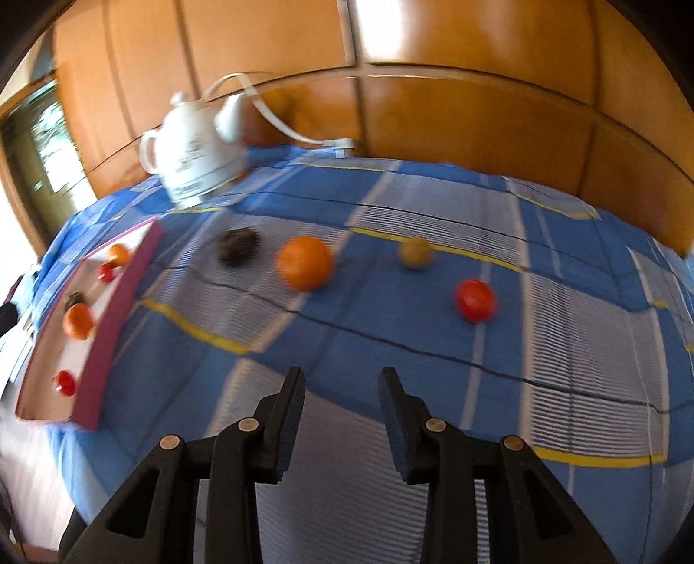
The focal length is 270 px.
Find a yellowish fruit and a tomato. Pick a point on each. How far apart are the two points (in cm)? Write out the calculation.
Yellowish fruit: at (415, 253), depth: about 19.6 cm
Tomato: at (475, 300), depth: about 15.9 cm
Gap across the image: about 4.8 cm
Depth gap = 19.6 - 15.9 = 3.7 cm
Total distance = sqrt(gap across the image^2 + depth gap^2) = sqrt(4.8^2 + 3.7^2) = 6.1 cm
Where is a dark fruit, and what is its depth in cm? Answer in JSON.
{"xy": [239, 246], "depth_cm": 21.7}
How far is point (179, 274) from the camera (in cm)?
22.5
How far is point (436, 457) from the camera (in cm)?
6.5
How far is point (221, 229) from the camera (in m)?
0.276
